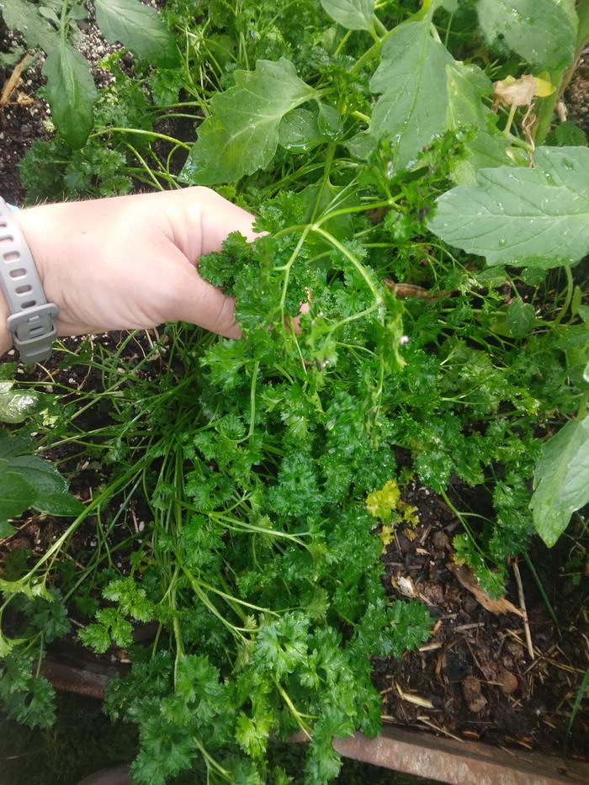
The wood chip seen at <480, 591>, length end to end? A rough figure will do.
approximately 3 inches
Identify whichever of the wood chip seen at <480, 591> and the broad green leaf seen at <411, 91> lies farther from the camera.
the wood chip
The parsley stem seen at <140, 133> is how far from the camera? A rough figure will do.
approximately 20 inches
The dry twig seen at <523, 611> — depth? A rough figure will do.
approximately 21 inches
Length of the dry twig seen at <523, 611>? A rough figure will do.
approximately 3 inches
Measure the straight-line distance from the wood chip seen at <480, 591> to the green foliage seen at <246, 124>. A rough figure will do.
approximately 15 inches
